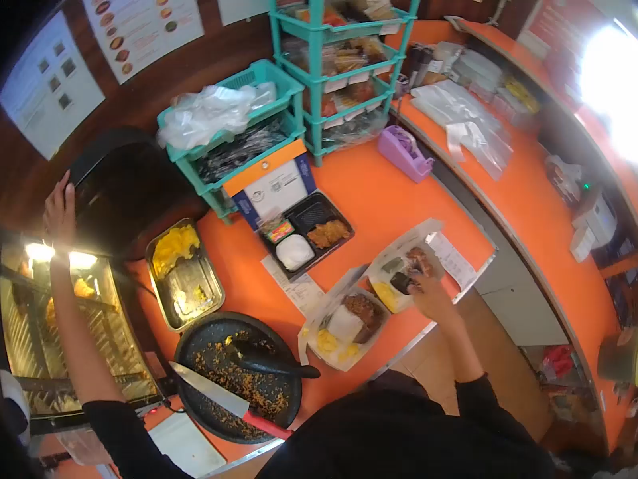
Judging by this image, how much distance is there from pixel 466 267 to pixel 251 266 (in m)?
0.626

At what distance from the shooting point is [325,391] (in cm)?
54.0

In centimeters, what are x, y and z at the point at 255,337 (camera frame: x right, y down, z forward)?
(-16.1, 23.8, 55.7)

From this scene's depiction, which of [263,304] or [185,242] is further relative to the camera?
[185,242]

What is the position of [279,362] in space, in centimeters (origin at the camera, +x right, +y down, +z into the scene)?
(-9.9, 29.1, 52.7)

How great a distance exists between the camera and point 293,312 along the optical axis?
23.49 inches

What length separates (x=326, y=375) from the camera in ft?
1.791

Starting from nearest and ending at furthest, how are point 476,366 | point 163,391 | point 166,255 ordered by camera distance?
point 476,366
point 163,391
point 166,255

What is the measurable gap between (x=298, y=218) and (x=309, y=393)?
47.8 centimetres

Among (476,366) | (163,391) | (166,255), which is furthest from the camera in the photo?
(166,255)

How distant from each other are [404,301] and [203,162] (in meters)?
0.615

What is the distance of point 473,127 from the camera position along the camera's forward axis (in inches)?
26.35

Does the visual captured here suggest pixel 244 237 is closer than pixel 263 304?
No

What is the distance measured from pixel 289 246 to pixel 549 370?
1798 millimetres

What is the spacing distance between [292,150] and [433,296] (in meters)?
0.457

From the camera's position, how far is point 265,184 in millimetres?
605

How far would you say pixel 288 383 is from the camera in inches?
20.26

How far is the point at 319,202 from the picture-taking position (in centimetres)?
71.4

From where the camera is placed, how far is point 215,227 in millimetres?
721

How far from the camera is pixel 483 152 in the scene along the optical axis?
671 mm

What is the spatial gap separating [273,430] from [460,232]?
0.938 meters

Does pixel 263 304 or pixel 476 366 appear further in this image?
pixel 263 304

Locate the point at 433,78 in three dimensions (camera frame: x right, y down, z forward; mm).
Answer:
(442, -662, 759)
